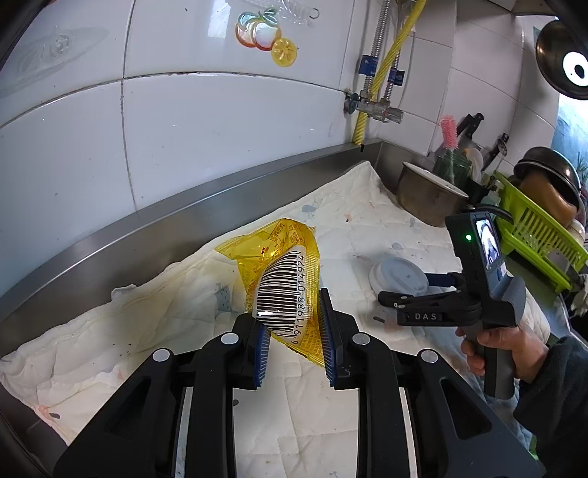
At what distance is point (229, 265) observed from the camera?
0.230 meters

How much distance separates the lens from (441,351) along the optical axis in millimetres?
206

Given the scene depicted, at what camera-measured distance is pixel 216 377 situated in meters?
0.055

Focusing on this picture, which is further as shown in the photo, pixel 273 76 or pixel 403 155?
pixel 403 155

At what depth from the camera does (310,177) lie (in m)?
0.328

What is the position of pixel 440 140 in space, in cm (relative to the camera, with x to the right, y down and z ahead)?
(42.3, -28.3, 51.8)

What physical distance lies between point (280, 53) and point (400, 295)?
29.8 centimetres

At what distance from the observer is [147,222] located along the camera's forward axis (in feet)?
0.485

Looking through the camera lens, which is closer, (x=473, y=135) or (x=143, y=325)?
(x=143, y=325)

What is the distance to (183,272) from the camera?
173mm

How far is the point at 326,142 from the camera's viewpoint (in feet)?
1.214

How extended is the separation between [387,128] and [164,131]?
24.13 inches

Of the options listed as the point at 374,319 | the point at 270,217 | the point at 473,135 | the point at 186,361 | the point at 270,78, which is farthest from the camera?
the point at 473,135

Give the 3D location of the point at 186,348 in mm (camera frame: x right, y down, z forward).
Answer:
(-99, 101, 176)

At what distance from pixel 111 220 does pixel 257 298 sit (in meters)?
0.139

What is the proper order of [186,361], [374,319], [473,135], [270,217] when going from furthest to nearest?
[473,135] → [270,217] → [374,319] → [186,361]

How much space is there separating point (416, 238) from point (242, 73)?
0.393m

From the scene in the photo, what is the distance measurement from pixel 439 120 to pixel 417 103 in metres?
0.078

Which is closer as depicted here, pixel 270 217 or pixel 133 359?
pixel 133 359

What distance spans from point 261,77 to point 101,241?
0.209m

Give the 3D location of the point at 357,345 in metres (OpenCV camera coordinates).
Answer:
(0.022, 0.037, 0.070)

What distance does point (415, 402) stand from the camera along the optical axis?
50mm

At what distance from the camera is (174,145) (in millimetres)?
159
